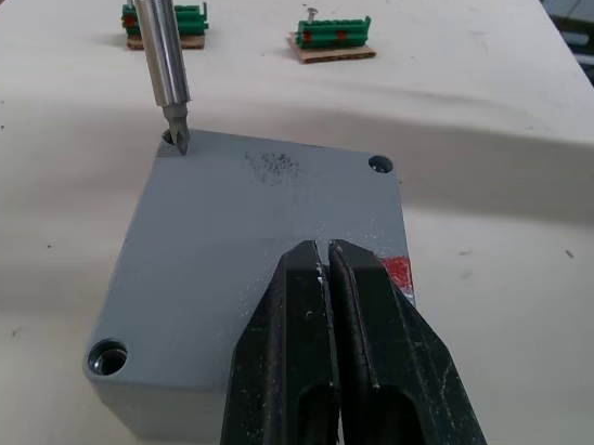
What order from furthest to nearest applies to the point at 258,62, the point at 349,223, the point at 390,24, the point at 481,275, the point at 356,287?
the point at 390,24
the point at 258,62
the point at 481,275
the point at 349,223
the point at 356,287

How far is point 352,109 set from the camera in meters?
0.234

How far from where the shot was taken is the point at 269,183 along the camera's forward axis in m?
0.118

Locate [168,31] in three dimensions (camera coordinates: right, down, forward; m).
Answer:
(-0.032, -0.048, 0.105)

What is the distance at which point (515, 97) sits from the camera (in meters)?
0.271

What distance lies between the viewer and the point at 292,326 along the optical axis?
6.9cm

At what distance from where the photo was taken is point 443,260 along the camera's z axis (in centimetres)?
17.8

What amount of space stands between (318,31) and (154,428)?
0.231 m

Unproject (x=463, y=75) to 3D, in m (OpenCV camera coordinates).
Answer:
(0.108, -0.096, 0.278)

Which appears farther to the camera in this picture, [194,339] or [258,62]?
[258,62]

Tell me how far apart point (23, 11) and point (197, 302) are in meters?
0.250

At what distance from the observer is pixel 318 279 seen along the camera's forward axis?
8.3 centimetres

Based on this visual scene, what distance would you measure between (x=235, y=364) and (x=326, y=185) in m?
0.066

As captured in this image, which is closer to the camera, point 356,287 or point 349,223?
point 356,287

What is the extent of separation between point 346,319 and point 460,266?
0.387 ft

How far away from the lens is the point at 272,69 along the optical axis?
24.5cm

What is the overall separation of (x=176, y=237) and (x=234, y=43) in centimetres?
19.0

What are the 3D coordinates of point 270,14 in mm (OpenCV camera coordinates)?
(-18, -140, 284)

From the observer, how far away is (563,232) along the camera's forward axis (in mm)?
200

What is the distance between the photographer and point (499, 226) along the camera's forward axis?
196mm

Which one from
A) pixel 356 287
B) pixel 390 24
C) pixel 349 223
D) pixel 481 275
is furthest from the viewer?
pixel 390 24

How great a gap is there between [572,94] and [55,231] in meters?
0.316
